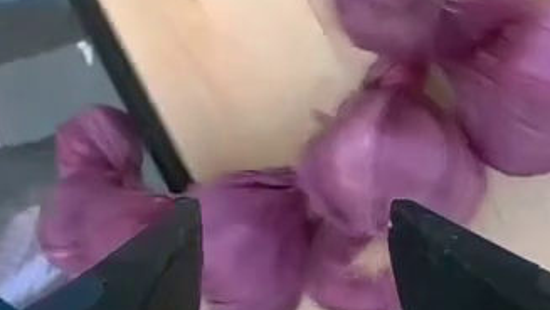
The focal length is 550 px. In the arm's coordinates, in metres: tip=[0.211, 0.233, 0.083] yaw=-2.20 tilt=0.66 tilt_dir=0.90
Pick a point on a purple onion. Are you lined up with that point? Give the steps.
Purple onion: pixel (392, 157)
Going straight down, the gripper lands at: (359, 180)
Offset right in the picture ≈ 0.005 m
Offset up in the picture ≈ 0.006 m
Picture right, in the arm's axes = (cos(yaw), sin(yaw)) = (cos(-2.20), sin(-2.20)) = (-0.589, -0.808)
Picture up, in the arm's axes = (-sin(yaw), cos(yaw)) = (0.808, -0.589)
Move = offset right × picture right + offset up × picture up = 0.005 × (-0.589, -0.808) + 0.006 × (0.808, -0.589) = (0.002, -0.008) m
Target = tip + move = (0.211, 0.233) + (0.002, -0.008) = (0.213, 0.225) m
Length of the move = √(0.002² + (-0.008)²) = 0.008 m
Lined up (within 0.02 m)? 0.008 < 0.02, so yes
